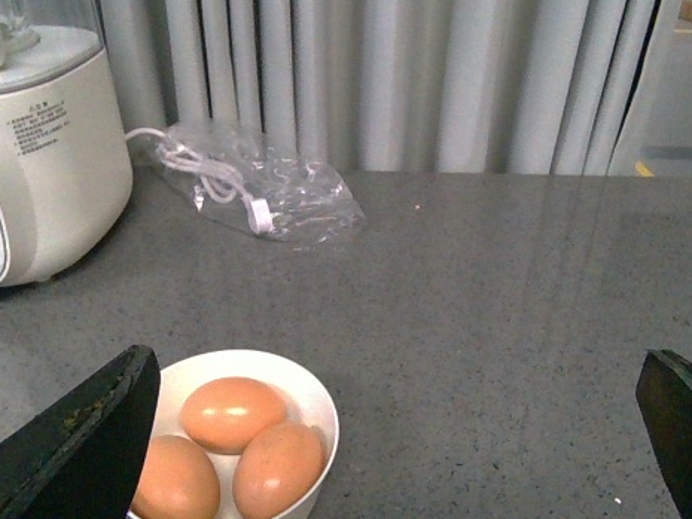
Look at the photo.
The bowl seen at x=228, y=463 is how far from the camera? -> Depth: 33.0 centimeters.
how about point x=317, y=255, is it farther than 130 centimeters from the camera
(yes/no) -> no
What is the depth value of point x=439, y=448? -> Approximately 36.0 centimeters.
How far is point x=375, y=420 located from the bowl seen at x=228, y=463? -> About 9.7 centimeters apart.
